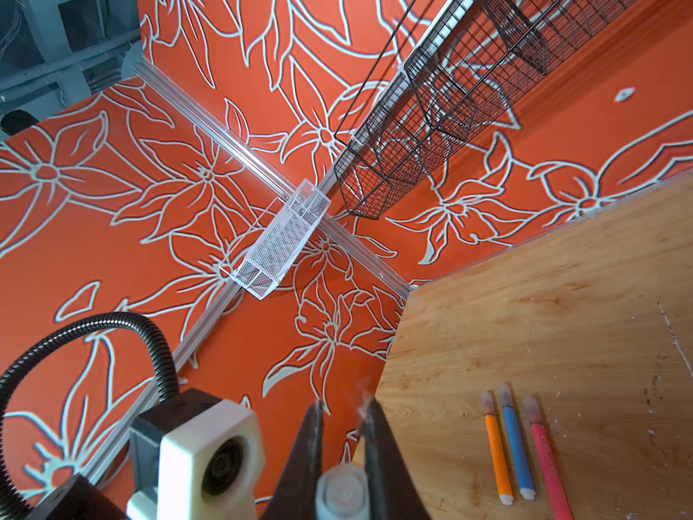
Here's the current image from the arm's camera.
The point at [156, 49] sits 71 centimeters from the camera.
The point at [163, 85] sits 75 centimeters from the camera.
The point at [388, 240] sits 83 centimeters from the camera.
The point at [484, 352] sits 52 centimeters from the camera.
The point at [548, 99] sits 45 centimeters from the camera.
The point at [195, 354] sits 61 centimeters from the camera.
